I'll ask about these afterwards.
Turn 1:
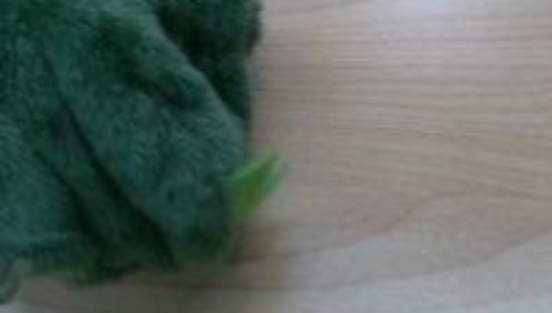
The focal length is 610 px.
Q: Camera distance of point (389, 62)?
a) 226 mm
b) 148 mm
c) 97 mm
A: a
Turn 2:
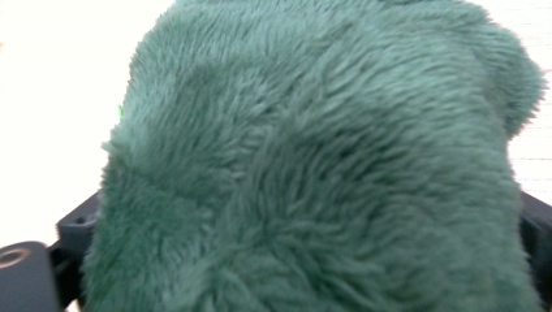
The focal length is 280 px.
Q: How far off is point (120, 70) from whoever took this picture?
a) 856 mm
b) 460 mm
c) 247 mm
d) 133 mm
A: d
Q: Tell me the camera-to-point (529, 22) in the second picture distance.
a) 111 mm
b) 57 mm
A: a
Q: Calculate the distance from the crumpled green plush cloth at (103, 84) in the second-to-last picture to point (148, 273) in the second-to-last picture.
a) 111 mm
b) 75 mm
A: b
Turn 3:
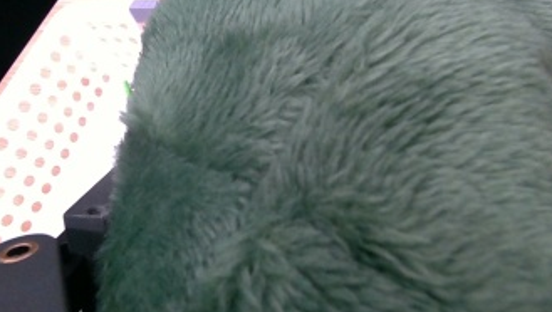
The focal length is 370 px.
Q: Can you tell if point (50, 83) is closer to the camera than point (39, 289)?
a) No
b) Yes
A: a
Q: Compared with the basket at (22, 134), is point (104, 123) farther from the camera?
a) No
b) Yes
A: b
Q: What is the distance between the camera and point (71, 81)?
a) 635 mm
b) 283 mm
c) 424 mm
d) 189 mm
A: b
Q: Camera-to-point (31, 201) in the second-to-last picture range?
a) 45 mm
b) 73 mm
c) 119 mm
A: c
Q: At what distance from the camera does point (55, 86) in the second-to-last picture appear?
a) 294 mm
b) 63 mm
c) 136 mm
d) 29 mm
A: c
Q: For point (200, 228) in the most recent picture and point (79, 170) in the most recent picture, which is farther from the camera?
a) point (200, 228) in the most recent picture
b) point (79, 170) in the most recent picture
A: b
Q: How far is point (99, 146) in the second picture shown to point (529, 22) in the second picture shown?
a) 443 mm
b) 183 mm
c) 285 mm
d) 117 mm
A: b
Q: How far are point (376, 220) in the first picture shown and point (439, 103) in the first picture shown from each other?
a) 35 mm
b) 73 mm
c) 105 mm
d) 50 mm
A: d
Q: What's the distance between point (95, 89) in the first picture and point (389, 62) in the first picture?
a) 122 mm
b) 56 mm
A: a
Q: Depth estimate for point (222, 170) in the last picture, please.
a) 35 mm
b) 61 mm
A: b
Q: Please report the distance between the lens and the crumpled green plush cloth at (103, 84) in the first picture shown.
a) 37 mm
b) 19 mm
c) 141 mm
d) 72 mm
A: c
